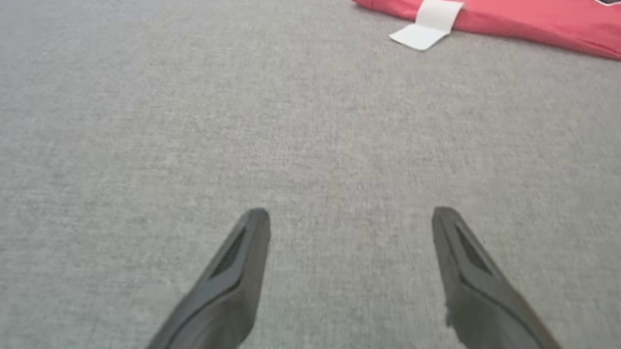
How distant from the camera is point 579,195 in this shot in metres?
0.158

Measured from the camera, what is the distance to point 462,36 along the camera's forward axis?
25.5 centimetres

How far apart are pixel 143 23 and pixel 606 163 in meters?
0.269

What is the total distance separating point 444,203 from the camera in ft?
0.511

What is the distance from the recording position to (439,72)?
0.222 m

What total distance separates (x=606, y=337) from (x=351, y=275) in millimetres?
84

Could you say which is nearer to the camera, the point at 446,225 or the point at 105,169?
the point at 446,225

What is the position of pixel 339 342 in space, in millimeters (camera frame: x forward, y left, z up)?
(122, -9, -51)

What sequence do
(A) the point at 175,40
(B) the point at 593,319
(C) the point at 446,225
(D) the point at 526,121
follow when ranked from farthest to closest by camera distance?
(A) the point at 175,40 > (D) the point at 526,121 > (B) the point at 593,319 > (C) the point at 446,225

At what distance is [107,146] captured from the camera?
180 millimetres

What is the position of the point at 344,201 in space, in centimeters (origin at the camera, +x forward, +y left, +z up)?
(15.7, -1.3, -1.0)

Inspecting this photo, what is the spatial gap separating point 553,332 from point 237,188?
120 mm

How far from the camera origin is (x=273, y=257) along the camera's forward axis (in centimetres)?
14.1

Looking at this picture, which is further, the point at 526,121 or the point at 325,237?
the point at 526,121

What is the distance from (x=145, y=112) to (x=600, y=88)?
23.4 centimetres

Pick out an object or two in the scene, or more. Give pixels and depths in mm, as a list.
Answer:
- white tag [429,23]: 263 mm

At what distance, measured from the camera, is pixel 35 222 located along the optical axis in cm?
15.3

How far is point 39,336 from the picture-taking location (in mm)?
125
